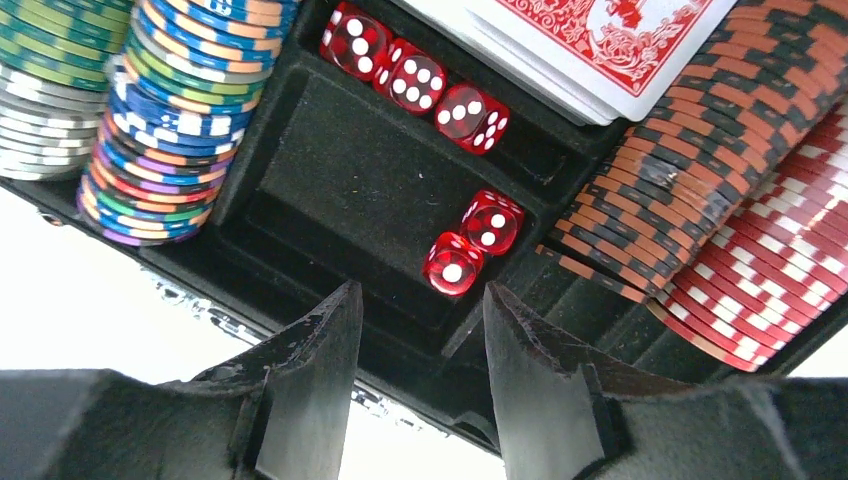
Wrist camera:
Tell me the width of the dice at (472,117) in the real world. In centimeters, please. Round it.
2
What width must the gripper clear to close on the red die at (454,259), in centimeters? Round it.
2
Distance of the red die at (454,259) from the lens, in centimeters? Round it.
15
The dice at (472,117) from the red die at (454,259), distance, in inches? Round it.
2
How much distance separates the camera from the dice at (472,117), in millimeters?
132
